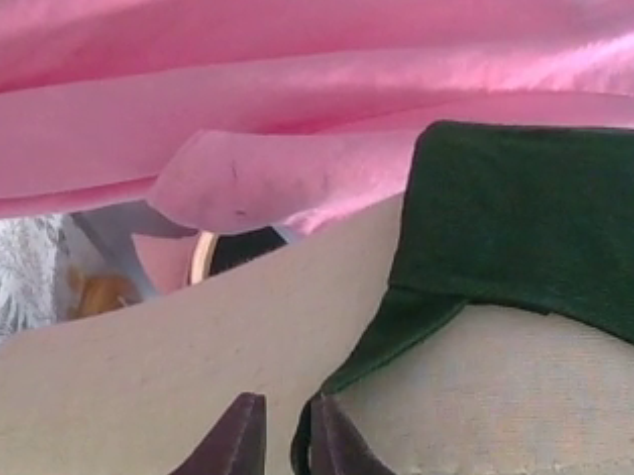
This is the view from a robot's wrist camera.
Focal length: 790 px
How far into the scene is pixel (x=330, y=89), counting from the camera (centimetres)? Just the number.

36.0

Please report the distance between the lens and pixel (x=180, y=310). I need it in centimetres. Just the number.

22.4

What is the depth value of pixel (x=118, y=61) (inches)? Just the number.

15.4

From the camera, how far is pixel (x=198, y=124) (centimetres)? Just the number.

36.1

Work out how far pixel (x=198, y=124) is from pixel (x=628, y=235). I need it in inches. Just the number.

9.2

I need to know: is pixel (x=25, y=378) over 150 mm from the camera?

Yes

